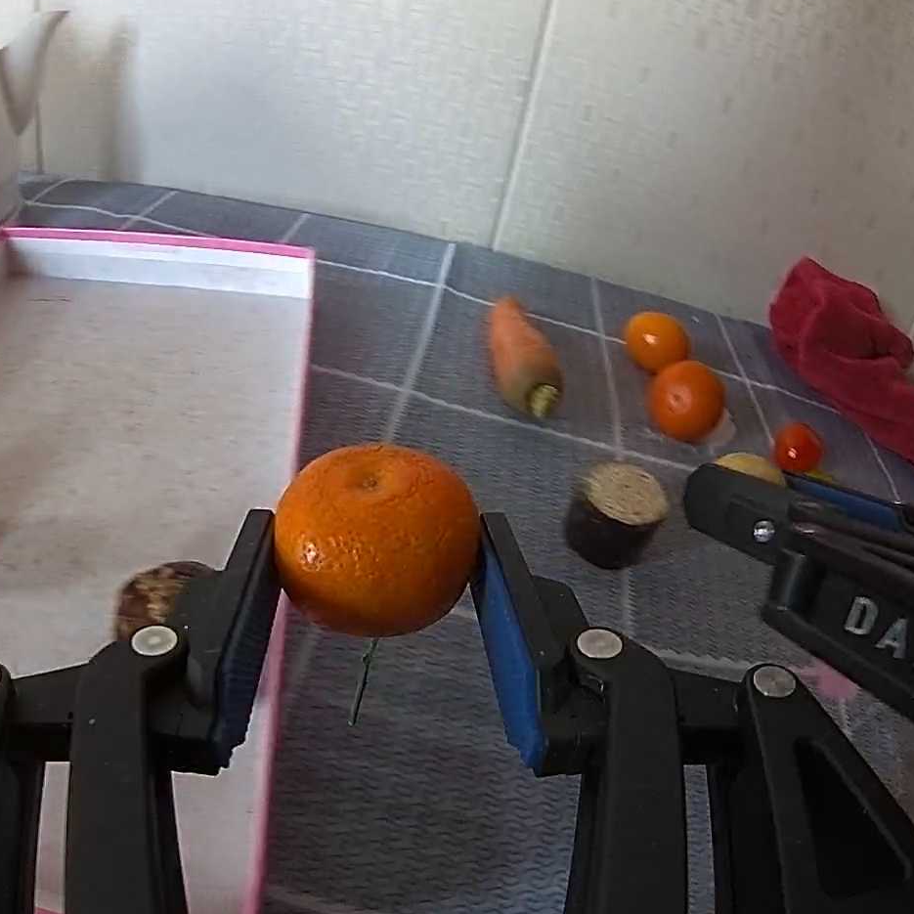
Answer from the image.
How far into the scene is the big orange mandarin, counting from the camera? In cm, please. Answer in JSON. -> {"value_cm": 9.7}
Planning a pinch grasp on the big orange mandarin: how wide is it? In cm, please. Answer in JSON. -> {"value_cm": 3.6}
